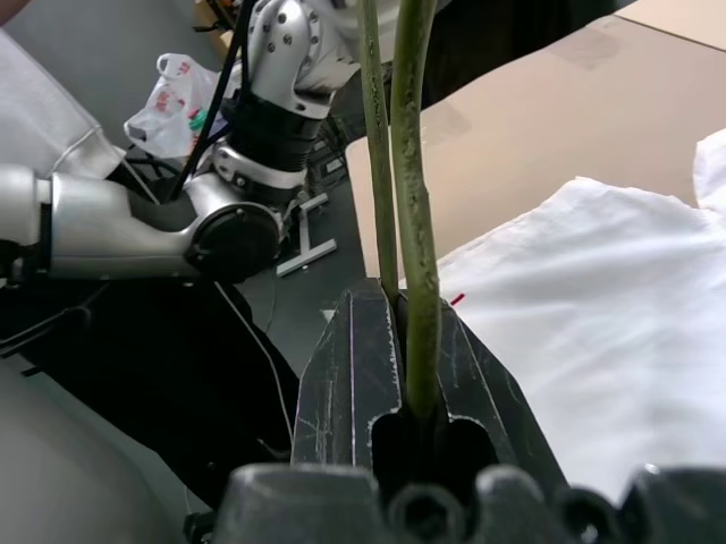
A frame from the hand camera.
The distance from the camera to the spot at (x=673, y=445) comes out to 22 centimetres.
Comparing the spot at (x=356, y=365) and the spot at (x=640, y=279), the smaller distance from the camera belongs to the spot at (x=356, y=365).
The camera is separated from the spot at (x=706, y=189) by 30 centimetres.
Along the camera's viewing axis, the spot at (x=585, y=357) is 27 centimetres out.
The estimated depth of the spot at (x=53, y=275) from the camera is 27 centimetres.
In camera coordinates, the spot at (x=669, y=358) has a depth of 25 centimetres.
